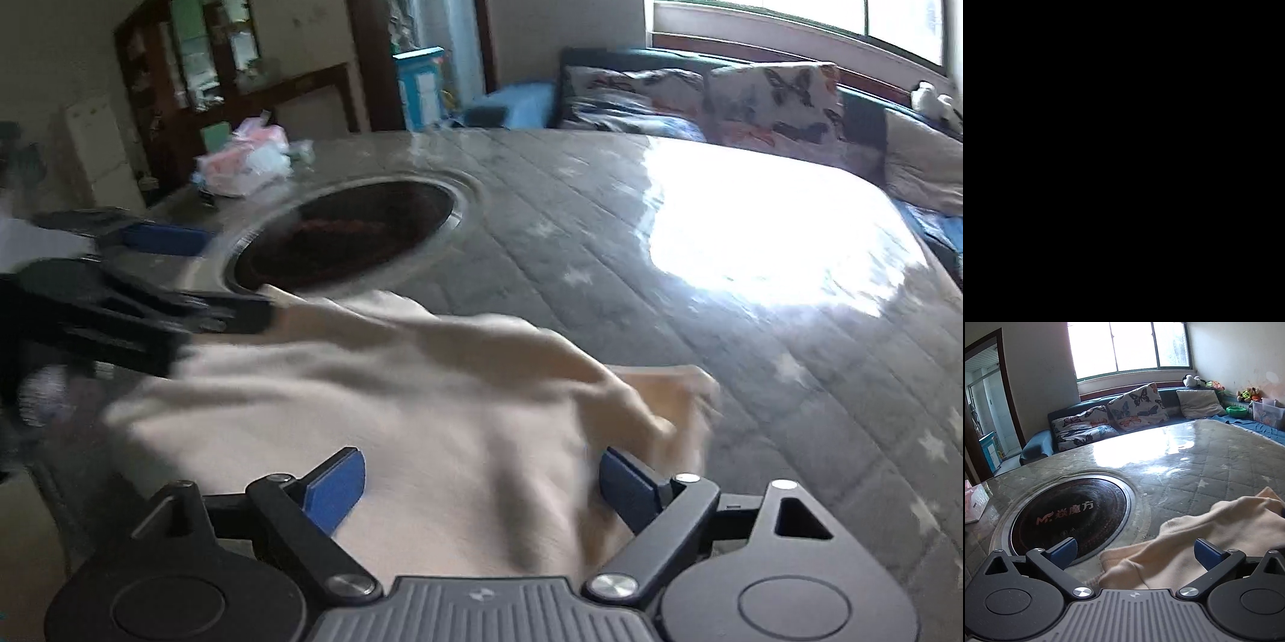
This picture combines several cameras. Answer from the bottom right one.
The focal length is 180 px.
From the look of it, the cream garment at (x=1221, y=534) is 19.0 cm from the camera.
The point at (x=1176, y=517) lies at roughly 24.7 cm from the camera.
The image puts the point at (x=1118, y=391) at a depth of 225.1 cm.
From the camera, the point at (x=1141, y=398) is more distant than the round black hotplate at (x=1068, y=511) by 155.3 cm.
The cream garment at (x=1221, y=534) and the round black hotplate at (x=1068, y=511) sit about 24.6 cm from each other.
